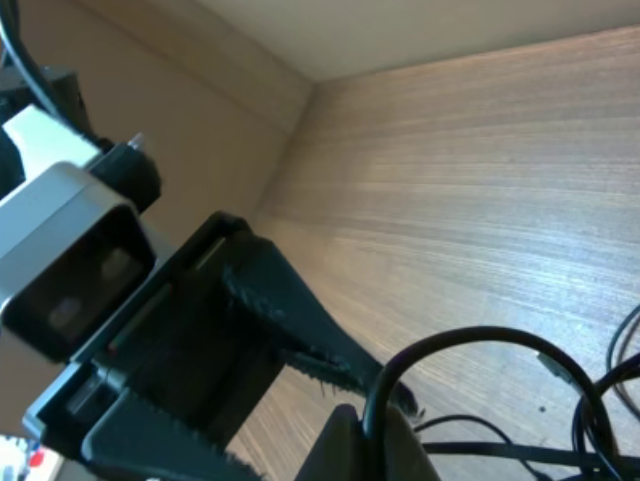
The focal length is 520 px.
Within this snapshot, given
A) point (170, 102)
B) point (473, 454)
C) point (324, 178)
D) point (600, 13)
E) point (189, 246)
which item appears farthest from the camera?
point (170, 102)

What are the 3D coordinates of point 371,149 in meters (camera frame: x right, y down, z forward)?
(0.077, -0.133, 0.759)

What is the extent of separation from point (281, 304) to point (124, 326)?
0.054m

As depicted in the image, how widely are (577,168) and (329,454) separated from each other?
0.450 m

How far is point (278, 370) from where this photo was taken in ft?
0.750

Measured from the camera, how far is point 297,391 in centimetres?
67.8

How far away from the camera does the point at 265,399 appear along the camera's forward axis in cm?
73.6

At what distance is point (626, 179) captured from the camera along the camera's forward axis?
40.4cm

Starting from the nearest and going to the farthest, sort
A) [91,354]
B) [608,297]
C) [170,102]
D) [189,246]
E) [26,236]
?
[26,236] < [91,354] < [189,246] < [608,297] < [170,102]

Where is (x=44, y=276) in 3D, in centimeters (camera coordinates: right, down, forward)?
(-6.6, 0.9, 13.3)

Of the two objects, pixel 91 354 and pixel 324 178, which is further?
pixel 324 178

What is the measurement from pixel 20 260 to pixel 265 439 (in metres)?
0.621

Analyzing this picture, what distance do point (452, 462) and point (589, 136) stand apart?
1.030ft

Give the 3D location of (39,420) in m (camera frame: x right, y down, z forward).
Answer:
(-0.088, 0.057, 0.174)

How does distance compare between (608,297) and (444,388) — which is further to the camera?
(444,388)

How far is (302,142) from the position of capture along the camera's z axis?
969 millimetres

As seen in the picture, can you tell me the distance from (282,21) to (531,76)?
435 mm

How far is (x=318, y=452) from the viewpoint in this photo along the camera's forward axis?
7.3 cm

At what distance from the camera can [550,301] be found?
0.422m

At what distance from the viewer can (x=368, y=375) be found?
0.166 meters

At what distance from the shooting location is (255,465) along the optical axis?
0.690 m

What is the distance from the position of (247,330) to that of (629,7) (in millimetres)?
464

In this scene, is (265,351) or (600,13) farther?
(600,13)
